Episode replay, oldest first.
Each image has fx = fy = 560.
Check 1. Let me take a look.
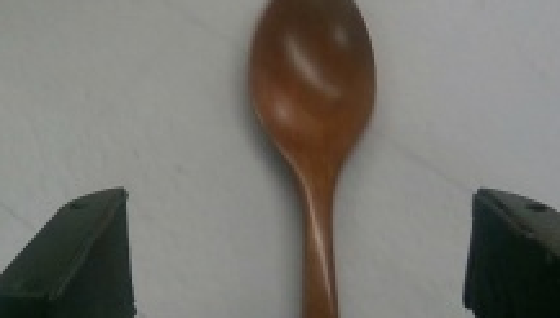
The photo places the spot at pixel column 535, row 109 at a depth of 0.199 metres.
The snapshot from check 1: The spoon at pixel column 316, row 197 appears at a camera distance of 0.172 metres.
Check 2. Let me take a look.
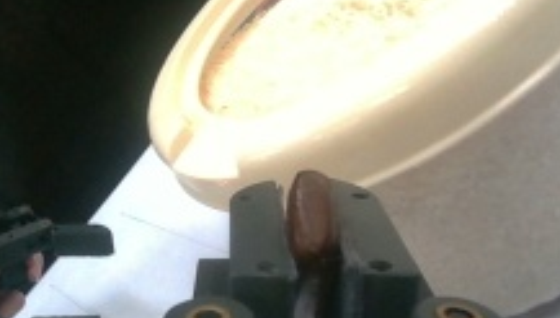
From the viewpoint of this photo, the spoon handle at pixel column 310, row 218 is 0.093 metres away.
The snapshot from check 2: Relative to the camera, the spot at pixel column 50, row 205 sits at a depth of 1.242 metres.
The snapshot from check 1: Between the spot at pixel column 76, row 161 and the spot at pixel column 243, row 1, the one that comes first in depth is the spot at pixel column 76, row 161.
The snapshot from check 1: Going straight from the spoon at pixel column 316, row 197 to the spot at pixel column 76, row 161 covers 0.078 metres.
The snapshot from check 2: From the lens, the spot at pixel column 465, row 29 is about 0.152 metres away.
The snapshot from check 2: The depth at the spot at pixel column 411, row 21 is 0.222 metres.
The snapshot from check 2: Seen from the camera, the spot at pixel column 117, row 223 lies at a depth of 0.540 metres.
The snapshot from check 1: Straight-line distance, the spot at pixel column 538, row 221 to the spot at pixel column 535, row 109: 0.122 metres.
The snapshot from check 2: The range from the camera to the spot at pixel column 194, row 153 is 0.199 metres.
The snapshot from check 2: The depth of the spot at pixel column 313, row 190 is 0.099 metres.
